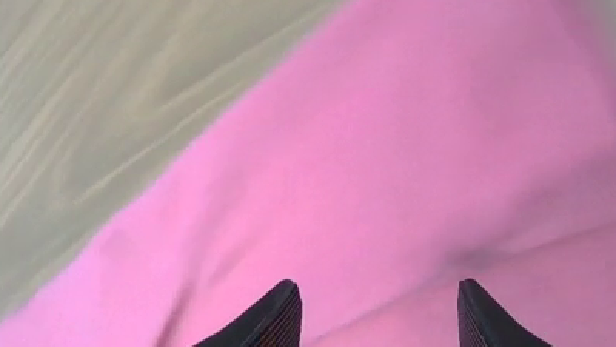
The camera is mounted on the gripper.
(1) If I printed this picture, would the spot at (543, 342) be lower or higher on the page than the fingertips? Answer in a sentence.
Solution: In the picture, the spot at (543, 342) appears lower than the fingertips.
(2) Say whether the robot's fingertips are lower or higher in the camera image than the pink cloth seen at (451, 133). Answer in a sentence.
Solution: In the camera image, the robot's fingertips appear lower than the pink cloth seen at (451, 133).
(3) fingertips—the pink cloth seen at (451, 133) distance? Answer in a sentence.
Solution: The distance separating the pink cloth seen at (451, 133) from the fingertips is 4.1 inches.
